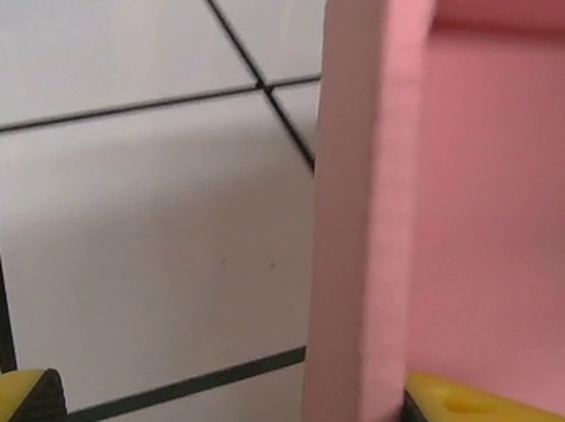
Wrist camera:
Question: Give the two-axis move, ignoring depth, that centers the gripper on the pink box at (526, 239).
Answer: Right: 0.061 m, up: 0.003 m.

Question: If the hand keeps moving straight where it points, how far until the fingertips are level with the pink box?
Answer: About 0.039 m.

